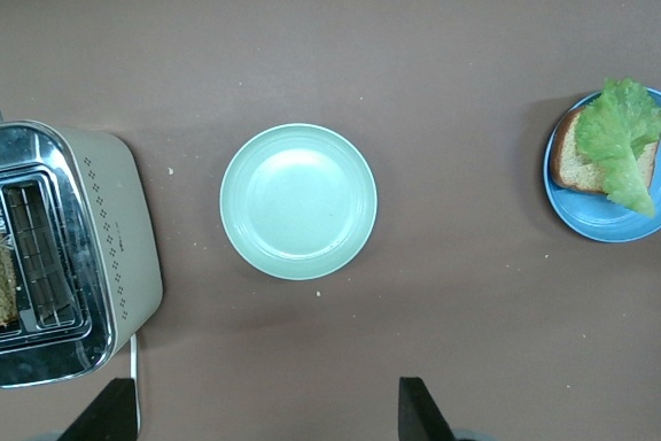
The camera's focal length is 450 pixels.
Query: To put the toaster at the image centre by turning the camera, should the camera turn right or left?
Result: left
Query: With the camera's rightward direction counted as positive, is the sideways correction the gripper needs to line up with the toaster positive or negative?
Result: negative
